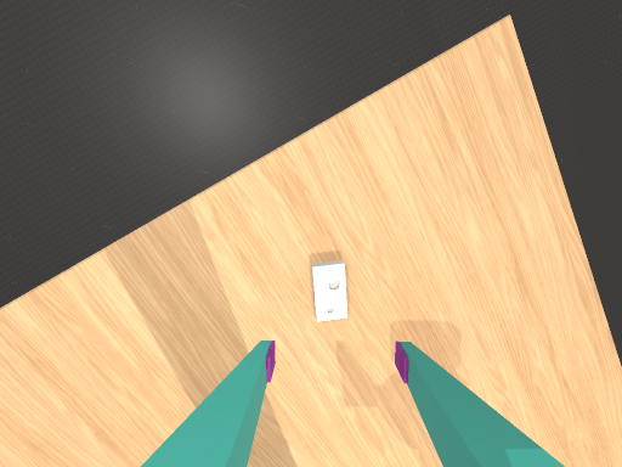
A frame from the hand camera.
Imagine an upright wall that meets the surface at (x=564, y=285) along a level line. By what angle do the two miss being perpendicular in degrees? 0
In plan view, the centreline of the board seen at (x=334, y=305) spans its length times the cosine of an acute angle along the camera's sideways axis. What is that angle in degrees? 85
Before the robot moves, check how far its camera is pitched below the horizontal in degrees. 77
